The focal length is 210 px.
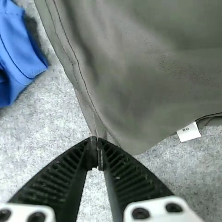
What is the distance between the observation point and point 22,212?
7.1cm

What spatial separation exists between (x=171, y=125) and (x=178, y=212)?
0.10 meters

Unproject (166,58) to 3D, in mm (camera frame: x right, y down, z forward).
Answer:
(41, -39, 158)

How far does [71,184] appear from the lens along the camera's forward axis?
0.293ft

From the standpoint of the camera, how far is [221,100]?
0.16 meters

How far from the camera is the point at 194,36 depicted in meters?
0.15

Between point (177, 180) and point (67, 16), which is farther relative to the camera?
point (177, 180)

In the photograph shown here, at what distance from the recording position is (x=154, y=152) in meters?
0.18

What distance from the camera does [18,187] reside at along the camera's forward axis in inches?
7.35

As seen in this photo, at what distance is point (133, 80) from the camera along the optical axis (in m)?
0.16

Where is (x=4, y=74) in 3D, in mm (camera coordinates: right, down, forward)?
(-77, -26, 151)

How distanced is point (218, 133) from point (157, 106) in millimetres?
58

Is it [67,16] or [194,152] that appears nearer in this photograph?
[67,16]

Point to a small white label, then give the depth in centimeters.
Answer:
(186, 133), 17.3 centimeters

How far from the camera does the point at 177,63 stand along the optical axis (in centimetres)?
15.8

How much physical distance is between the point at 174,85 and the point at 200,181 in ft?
0.28

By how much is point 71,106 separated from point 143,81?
0.203 ft
